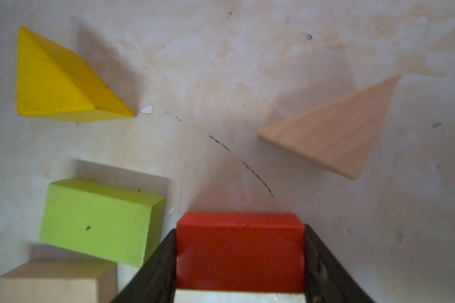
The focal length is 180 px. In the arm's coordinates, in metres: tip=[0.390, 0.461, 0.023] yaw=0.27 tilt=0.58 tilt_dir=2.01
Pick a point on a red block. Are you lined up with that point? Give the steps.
Red block: at (239, 248)
Where the gripper would land: (234, 241)
Offset right in the picture: about 0.004 m
Offset up in the picture: about 0.002 m
Picture right, in the arm's axes = (cos(yaw), sin(yaw)) = (cos(0.27), sin(0.27)) = (0.964, 0.267)
Picture up, in the arm's axes = (-sin(yaw), cos(yaw)) = (-0.267, 0.964)
Move = offset right * picture right + offset up * picture up = 0.004 * (0.964, 0.267) + 0.002 * (-0.267, 0.964) = (0.003, 0.003) m
New position = tip + move = (0.390, 0.461) + (0.003, 0.003) = (0.393, 0.464) m
Length of the move = sqrt(0.003^2 + 0.003^2) = 0.004 m
Lined up (within 0.02 m)? 0.004 < 0.02, so yes
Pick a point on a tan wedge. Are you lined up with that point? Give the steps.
Tan wedge: at (330, 135)
Where the gripper would land: (234, 241)
Offset right in the picture: about 0.039 m
Offset up in the picture: about 0.048 m
Picture right, in the arm's axes = (cos(yaw), sin(yaw)) = (cos(0.27), sin(0.27)) = (0.964, 0.267)
Picture up, in the arm's axes = (-sin(yaw), cos(yaw)) = (-0.267, 0.964)
Move = offset right * picture right + offset up * picture up = 0.039 * (0.964, 0.267) + 0.048 * (-0.267, 0.964) = (0.025, 0.057) m
New position = tip + move = (0.390, 0.461) + (0.025, 0.057) = (0.415, 0.518) m
Length of the move = sqrt(0.025^2 + 0.057^2) = 0.062 m
Lined up (within 0.02 m)? 0.062 >= 0.02, so no
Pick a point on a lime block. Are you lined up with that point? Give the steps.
Lime block: at (98, 222)
Where the gripper would land: (234, 241)
Offset right in the picture: about -0.069 m
Offset up in the picture: about 0.009 m
Picture right, in the arm's axes = (cos(yaw), sin(yaw)) = (cos(0.27), sin(0.27)) = (0.964, 0.267)
Picture up, in the arm's axes = (-sin(yaw), cos(yaw)) = (-0.267, 0.964)
Move = offset right * picture right + offset up * picture up = -0.069 * (0.964, 0.267) + 0.009 * (-0.267, 0.964) = (-0.069, -0.010) m
New position = tip + move = (0.390, 0.461) + (-0.069, -0.010) = (0.321, 0.451) m
Length of the move = sqrt((-0.069)^2 + (-0.010)^2) = 0.070 m
Lined up (within 0.02 m)? 0.070 >= 0.02, so no
